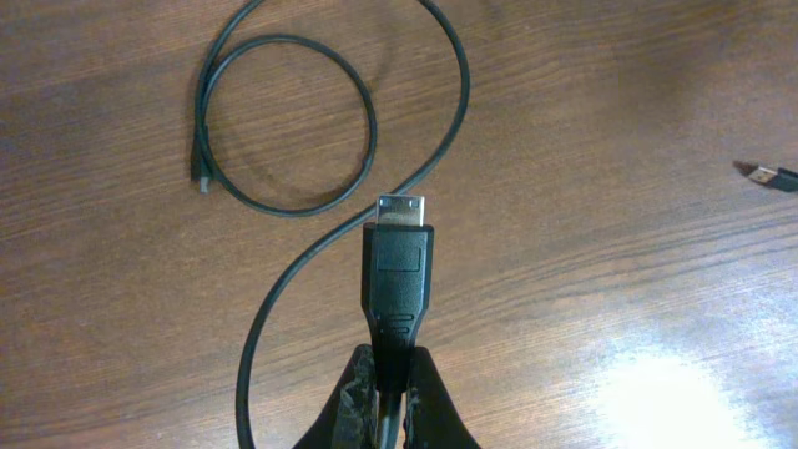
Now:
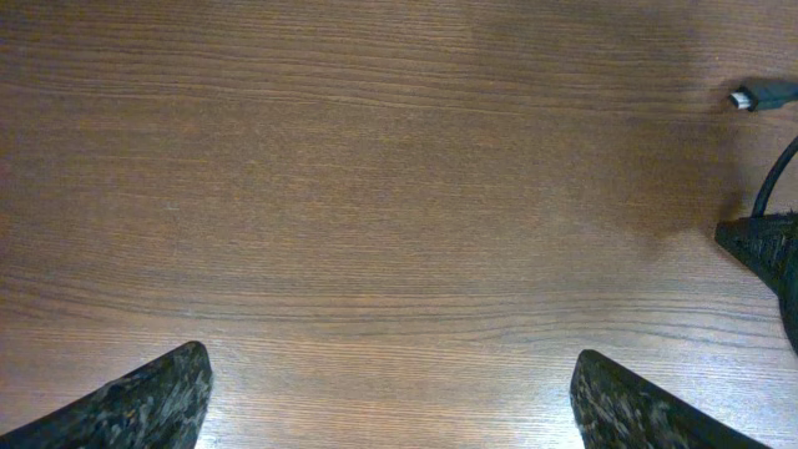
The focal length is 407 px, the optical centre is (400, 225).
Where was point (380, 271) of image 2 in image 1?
[289, 319]
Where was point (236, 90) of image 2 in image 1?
[110, 199]
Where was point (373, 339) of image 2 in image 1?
[303, 385]
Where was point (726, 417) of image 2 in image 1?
[662, 351]
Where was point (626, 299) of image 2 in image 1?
[526, 272]
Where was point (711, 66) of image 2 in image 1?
[526, 35]
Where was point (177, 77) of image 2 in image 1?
[55, 205]
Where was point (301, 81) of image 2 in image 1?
[164, 172]
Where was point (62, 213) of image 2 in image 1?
out of view
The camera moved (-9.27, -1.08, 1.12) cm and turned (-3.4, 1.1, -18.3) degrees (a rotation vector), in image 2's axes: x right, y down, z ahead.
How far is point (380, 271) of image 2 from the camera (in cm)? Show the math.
Same point in image 1: (289, 319)
Lens distortion: small
Without the rotation = (289, 319) rotated by (3.4, -1.1, 18.3) degrees = (262, 254)
Disparity in x = 262 - 380 = -118 px
Pixels from centre = 262 - 400 = -138 px
Depth = (focal length * move right - pixels from centre * move ahead) / disparity = (407 * (-9.27) - (-138) * 1.12) / (-118) = (-3772.89 - (-154.56)) / (-118) = -3618.33 / (-118) = 30.7 cm
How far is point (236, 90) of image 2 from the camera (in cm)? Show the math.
Same point in image 1: (110, 199)
Lens distortion: small
Without the rotation = (110, 199) rotated by (3.4, -1.1, 18.3) degrees = (122, 81)
Disparity in x = 122 - 236 = -114 px
Pixels from centre = 122 - 400 = -278 px
Depth = (focal length * move right - pixels from centre * move ahead) / disparity = (407 * (-9.27) - (-278) * 1.12) / (-114) = (-3772.89 - (-311.36)) / (-114) = -3461.53 / (-114) = 30.4 cm
